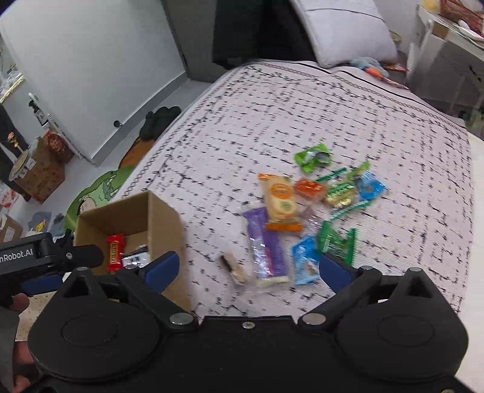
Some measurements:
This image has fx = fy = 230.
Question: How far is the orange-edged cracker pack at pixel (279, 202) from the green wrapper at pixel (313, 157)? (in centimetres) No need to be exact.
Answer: 10

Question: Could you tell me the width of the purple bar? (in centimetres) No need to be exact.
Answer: 4

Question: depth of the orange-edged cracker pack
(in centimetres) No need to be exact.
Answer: 29

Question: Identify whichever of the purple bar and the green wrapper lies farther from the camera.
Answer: green wrapper

